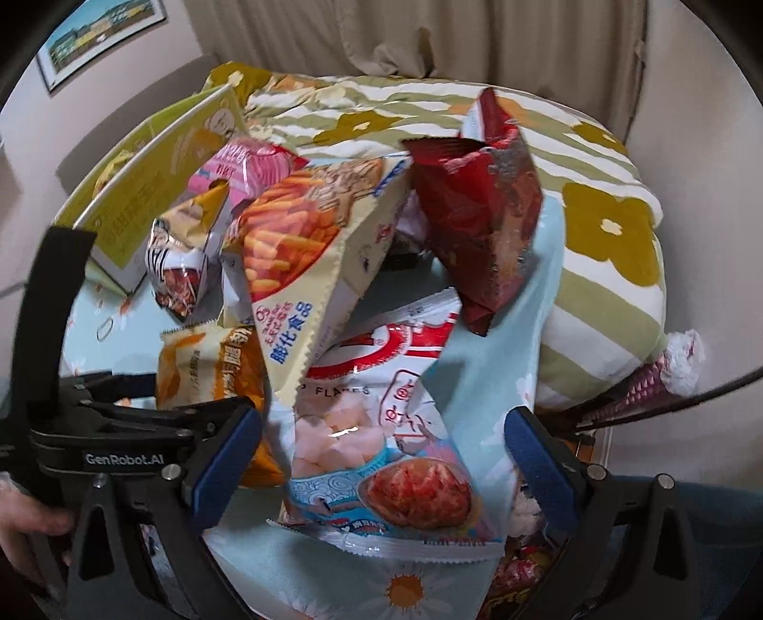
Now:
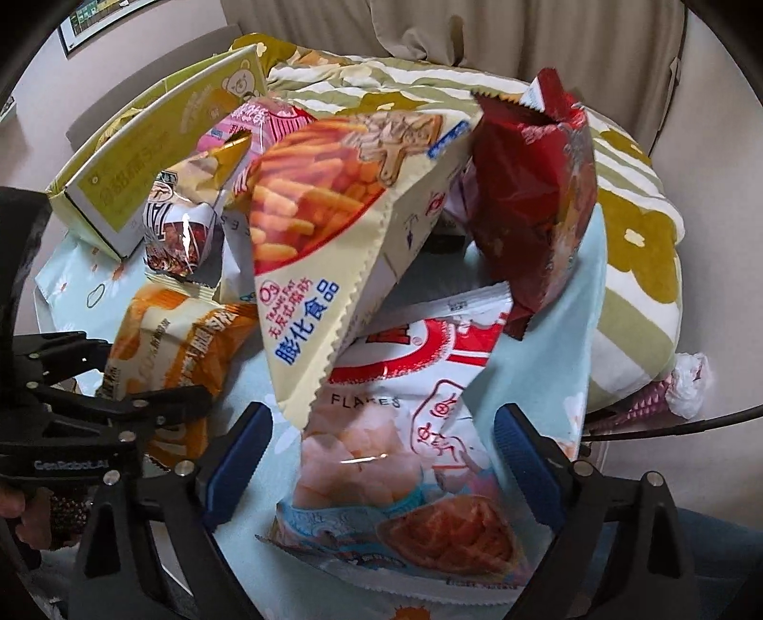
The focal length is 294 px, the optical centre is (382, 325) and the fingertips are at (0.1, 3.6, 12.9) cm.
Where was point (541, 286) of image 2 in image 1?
[492, 287]
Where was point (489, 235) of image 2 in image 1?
[444, 249]
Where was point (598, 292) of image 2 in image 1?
[551, 285]
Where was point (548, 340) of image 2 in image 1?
[508, 332]
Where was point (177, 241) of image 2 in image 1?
[175, 285]
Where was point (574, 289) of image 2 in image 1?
[532, 285]
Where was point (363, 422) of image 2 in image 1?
[340, 405]
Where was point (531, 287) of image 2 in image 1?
[485, 289]
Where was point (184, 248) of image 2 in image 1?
[182, 291]
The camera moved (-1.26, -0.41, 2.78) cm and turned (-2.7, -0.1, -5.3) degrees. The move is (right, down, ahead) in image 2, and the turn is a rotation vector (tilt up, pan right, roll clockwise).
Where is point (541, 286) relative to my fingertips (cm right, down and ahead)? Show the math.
Same point in image 1: (492, 287)
Lens distortion: too large to triangulate
Estimated depth ≈ 12.6 cm
Right of the camera ≈ 7.7 cm
Down from the camera ≈ -1.9 cm
Offset = (right, down, depth) − fingertips = (7.7, -1.9, 12.6) − (0.1, 3.6, 12.9) = (7.6, -5.5, -0.3) cm
Between the fingers? no
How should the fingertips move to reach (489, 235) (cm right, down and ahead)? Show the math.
Same point in image 1: (444, 249)
Lens distortion: too large to triangulate
Estimated depth ≈ 12.5 cm
Right of the camera ≈ 5.0 cm
Down from the camera ≈ -4.1 cm
Offset = (right, down, depth) − fingertips = (5.0, -4.1, 12.5) − (0.1, 3.6, 12.9) = (4.9, -7.7, -0.4) cm
Between the fingers? no
